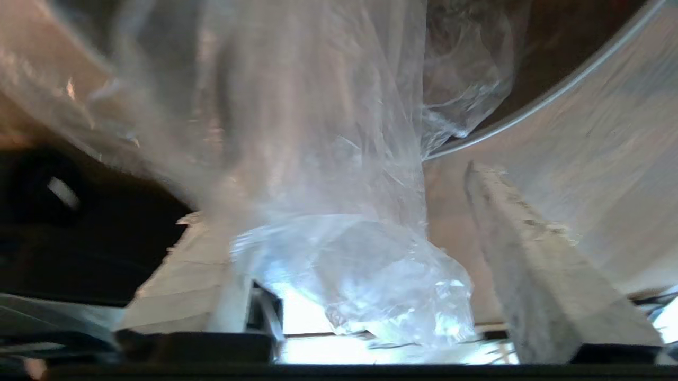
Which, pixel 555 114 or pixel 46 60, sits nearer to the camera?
pixel 46 60

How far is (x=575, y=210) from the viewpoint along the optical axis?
0.690m

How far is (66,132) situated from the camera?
47.8 centimetres

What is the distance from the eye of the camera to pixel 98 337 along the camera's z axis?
397mm

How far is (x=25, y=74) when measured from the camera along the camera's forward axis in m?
0.416

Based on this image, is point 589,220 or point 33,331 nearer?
point 33,331

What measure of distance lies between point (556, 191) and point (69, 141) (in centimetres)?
82.6

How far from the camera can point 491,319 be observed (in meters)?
0.990

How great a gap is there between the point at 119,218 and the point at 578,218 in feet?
2.755

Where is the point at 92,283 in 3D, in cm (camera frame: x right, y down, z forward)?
(-26.3, 9.7, 36.0)

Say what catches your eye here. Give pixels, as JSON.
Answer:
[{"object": "bin", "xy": [551, 96]}]

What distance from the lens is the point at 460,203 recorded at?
0.654m

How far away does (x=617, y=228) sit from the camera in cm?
74.0

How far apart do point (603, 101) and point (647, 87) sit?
5.8cm

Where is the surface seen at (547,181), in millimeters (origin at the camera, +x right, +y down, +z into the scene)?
(387, -20, 632)

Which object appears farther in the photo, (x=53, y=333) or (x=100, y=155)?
(x=100, y=155)

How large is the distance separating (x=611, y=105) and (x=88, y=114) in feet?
2.525

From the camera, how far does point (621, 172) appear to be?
62.5cm
